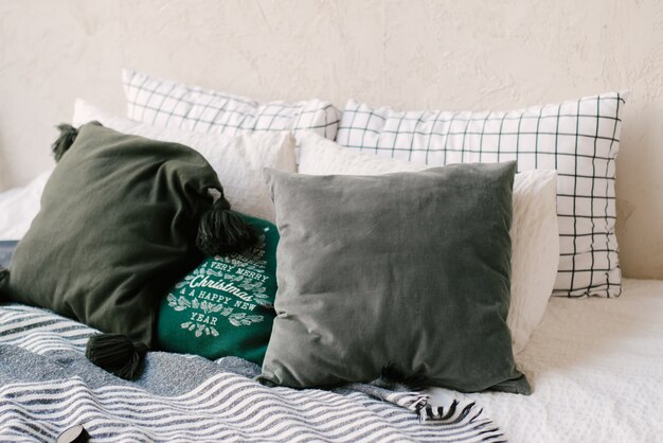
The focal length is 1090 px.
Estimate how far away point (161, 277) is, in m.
2.174
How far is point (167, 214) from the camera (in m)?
2.202
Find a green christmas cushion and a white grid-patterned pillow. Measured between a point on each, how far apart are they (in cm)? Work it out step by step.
Green christmas cushion: at (225, 303), depth ≈ 208.3 cm
White grid-patterned pillow: at (532, 147), depth ≈ 222.2 cm
Gap across the image ≈ 68.2 cm
Depth gap = 222.2 - 208.3 = 13.9 cm
Distance = √(gap across the image² + depth gap²) = √(68.2² + 13.9²) = 69.6 cm
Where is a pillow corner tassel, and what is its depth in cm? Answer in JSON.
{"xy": [224, 230], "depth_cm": 213.5}
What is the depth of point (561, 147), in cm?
220.8
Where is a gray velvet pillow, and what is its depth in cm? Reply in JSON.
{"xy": [394, 279], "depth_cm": 192.2}
